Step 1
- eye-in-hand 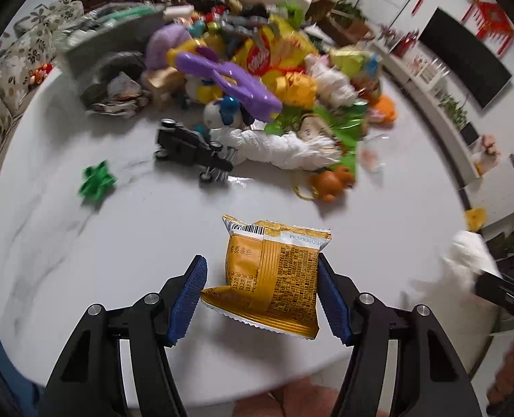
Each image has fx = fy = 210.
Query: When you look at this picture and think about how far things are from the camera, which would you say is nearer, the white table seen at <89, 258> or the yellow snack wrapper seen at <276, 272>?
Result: yellow snack wrapper
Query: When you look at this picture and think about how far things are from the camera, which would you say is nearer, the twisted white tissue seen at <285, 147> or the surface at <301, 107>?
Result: twisted white tissue seen at <285, 147>
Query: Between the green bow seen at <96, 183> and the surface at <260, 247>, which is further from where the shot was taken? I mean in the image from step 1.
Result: green bow seen at <96, 183>
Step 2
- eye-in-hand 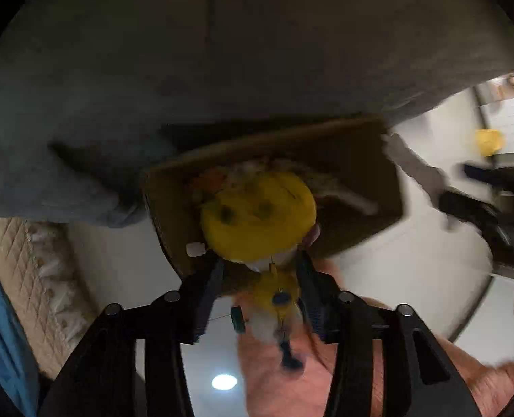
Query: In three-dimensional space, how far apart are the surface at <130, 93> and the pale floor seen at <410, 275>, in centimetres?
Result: 114.6
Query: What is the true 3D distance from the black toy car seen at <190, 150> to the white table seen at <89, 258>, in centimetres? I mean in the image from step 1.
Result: 12.7
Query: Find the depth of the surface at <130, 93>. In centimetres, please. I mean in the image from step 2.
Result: 9.7
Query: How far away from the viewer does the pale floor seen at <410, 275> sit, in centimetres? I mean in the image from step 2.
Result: 77.6
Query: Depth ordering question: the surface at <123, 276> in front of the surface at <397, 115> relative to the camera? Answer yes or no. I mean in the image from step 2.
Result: No.
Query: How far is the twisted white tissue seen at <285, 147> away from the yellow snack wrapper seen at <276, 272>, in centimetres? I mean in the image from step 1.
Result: 10.6
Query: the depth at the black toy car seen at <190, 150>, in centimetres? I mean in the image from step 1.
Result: 16.3
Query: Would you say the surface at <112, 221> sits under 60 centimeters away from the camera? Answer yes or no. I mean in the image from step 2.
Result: Yes.
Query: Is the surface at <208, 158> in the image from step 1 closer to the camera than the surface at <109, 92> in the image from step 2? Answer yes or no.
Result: No.
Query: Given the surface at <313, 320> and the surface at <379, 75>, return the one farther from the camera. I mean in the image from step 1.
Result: surface at <379, 75>
